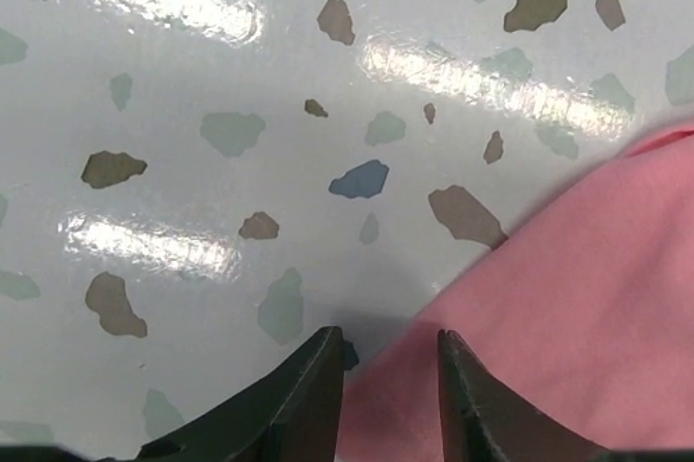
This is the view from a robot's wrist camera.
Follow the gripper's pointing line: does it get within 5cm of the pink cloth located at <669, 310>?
nope

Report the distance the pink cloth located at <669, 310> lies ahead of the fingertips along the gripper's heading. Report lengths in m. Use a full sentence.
Counting only the direction the gripper points, the pink cloth located at <669, 310> is ahead of the jaw tips by 0.01m.

